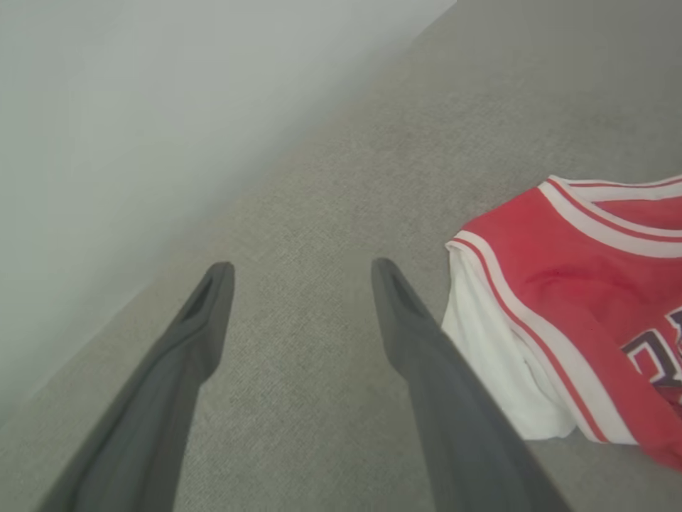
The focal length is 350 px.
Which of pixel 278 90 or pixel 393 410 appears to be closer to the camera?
pixel 393 410

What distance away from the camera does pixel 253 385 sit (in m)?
0.244

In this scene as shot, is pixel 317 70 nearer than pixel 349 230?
No

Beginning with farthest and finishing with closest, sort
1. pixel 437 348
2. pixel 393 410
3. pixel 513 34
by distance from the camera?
1. pixel 513 34
2. pixel 393 410
3. pixel 437 348

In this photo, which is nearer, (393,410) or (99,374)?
(393,410)

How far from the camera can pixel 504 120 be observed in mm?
330

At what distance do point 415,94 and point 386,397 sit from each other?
315 millimetres

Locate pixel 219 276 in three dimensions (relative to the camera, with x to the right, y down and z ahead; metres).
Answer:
(-0.033, 0.006, 0.092)

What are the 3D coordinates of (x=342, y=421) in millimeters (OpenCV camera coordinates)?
(1, 105, 222)

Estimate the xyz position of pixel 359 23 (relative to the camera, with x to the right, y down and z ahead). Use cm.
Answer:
(3.1, -37.1, 53.5)

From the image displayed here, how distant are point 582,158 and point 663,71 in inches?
6.35

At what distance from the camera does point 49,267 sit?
1.284ft

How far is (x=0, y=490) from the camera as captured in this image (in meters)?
0.245

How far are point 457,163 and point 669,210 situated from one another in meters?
0.150

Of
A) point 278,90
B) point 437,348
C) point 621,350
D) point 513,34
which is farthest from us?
point 278,90

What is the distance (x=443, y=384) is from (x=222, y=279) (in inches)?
2.37

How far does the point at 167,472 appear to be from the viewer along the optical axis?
62mm

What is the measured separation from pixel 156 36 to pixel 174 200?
20.2cm

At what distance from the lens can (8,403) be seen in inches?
17.31

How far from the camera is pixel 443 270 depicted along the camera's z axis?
0.262m

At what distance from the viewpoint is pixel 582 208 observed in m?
0.246

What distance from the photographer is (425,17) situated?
0.635 meters

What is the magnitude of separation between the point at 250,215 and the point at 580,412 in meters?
0.289
